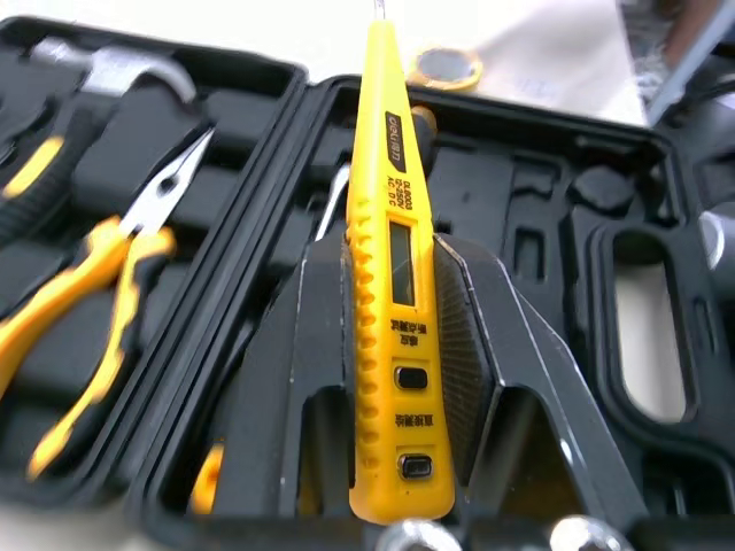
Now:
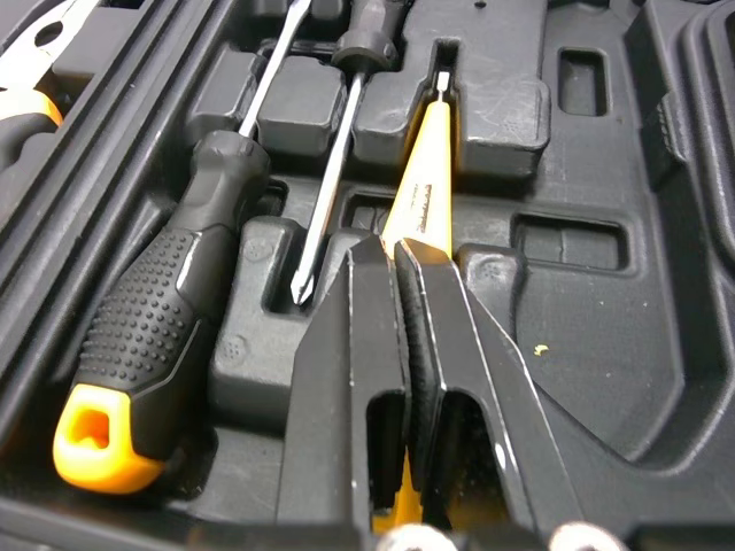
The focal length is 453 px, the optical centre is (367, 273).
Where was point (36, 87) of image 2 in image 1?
[159, 232]
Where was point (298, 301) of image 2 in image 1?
hidden
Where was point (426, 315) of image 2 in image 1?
moved
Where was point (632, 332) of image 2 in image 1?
hidden
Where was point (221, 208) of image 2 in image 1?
hidden
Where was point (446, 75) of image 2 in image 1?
hidden
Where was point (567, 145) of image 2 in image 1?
hidden
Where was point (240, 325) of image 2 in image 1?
hidden
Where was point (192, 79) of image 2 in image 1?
[272, 236]
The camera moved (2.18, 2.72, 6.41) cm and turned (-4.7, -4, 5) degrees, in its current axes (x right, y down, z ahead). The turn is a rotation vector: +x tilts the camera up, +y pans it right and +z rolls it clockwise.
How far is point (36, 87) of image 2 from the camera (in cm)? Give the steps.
Same point in image 1: (159, 232)
Lens distortion: small
Corrected for the turn = (159, 232) rotated by (4.7, 4, -5) degrees = (190, 213)
Parallax in x = 190 − 36 = 154 px
Pixels from centre = 190 − 367 = -177 px
Depth = (focal length × move right − pixels from centre × move ahead) / parallax = (453 × 2.18 − (-177) × 6.41) / 154 = (987.54 − (-1134.57)) / 154 = 2122.11 / 154 = 13.8 cm
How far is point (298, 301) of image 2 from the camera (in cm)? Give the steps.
Same point in image 1: hidden, so can't triangulate
Depth by eye ≈ 10.3 cm
